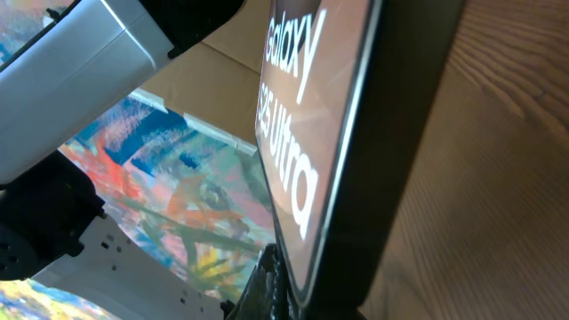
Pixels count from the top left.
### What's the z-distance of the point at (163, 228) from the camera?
~1104 mm.

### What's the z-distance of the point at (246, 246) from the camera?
~1144 mm.

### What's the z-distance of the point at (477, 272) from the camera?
~260 mm.

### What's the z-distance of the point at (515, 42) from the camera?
~334 mm.

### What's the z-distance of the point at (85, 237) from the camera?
~257 mm.

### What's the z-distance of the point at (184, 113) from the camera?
~822 mm.

